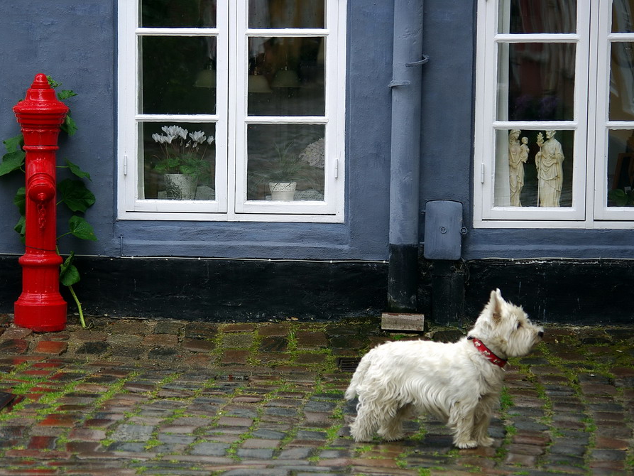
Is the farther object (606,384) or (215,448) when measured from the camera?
(606,384)

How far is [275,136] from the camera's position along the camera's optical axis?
15.1 m

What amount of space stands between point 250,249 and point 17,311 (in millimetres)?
1859

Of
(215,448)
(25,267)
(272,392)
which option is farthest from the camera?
(25,267)

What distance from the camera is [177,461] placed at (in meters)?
9.23

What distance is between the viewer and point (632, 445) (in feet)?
32.4

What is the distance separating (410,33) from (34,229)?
3.16 m

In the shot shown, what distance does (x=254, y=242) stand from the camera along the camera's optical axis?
14.9m

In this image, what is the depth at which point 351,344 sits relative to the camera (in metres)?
14.0

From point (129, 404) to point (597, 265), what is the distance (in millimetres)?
4740

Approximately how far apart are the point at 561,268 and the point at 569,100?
1.32 meters

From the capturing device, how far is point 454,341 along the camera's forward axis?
14.0 meters

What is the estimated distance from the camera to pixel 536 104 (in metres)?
14.8

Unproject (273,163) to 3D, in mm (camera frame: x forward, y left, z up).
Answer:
(15136, 343, 587)

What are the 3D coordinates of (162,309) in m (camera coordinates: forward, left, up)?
(15.05, 1.21, -0.56)

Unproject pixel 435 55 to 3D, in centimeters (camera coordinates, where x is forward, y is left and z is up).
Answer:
(1448, -90, 138)

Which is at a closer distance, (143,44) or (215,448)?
(215,448)

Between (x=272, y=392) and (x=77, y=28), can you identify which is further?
(x=77, y=28)

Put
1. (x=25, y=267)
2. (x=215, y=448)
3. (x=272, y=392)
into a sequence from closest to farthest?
(x=215, y=448), (x=272, y=392), (x=25, y=267)

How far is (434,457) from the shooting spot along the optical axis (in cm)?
935

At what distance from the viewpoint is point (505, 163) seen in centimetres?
1490

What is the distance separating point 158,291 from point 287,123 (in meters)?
1.66

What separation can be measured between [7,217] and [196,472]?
21.4 ft
